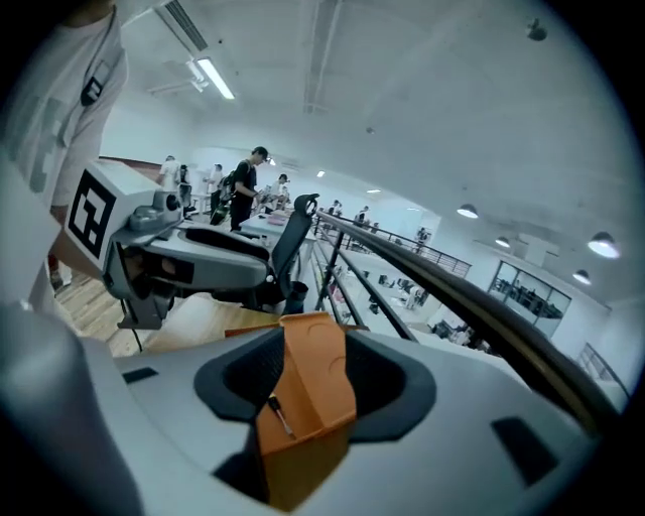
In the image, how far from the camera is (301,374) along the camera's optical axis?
234mm

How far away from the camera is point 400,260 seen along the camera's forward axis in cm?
46.6

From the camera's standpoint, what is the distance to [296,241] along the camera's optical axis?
0.92 m

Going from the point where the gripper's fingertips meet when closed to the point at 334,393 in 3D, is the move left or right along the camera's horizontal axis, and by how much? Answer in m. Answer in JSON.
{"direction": "right", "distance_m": 0.039}

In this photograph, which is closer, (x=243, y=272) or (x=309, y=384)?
(x=243, y=272)

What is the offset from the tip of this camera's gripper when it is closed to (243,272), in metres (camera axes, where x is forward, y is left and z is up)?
(0.031, 0.062, 0.038)

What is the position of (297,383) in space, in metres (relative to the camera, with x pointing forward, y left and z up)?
(0.226, 0.031, -0.226)

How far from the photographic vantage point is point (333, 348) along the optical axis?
303mm

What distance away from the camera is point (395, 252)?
497 mm

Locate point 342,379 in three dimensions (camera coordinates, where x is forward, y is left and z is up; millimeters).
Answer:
(237, -50, -228)

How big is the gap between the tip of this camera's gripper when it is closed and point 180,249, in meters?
0.12

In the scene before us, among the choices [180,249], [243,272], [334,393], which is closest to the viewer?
[180,249]

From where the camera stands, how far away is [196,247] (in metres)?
0.11

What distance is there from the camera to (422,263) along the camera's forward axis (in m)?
0.38

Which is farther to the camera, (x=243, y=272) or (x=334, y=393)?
(x=334, y=393)

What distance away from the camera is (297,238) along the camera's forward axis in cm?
91.8

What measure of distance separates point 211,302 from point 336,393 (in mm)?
426

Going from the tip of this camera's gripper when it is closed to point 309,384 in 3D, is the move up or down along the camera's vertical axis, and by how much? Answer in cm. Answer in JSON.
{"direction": "down", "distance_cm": 16.8}

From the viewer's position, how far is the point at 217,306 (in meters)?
0.41

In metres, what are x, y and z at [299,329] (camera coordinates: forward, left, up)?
(0.329, 0.036, -0.165)

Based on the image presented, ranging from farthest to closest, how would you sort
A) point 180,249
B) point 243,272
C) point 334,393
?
point 334,393 → point 243,272 → point 180,249

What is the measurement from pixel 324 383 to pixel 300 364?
55 mm

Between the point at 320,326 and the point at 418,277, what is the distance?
30.2cm

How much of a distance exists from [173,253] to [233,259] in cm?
5.2

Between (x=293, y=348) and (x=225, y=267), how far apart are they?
239mm

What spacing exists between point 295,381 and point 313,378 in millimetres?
34
